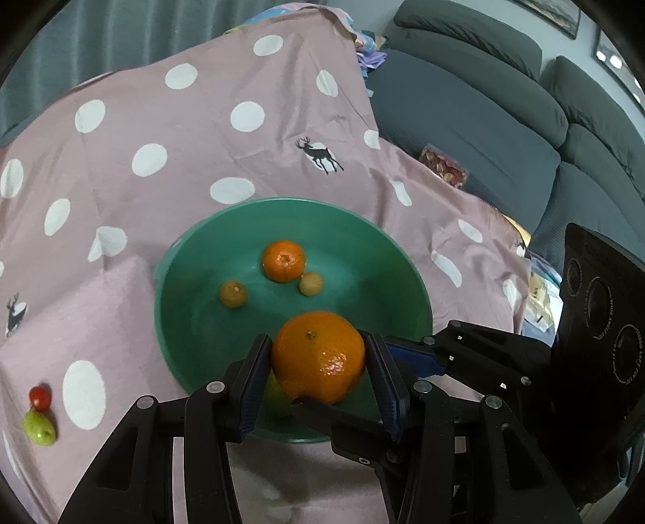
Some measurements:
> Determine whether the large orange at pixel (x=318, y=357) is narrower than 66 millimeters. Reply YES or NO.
YES
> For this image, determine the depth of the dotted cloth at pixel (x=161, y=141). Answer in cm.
about 33.4 centimeters
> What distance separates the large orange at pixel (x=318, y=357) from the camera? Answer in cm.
about 9.6 centimeters
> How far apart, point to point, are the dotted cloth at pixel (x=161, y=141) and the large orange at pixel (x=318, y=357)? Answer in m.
about 0.463 meters
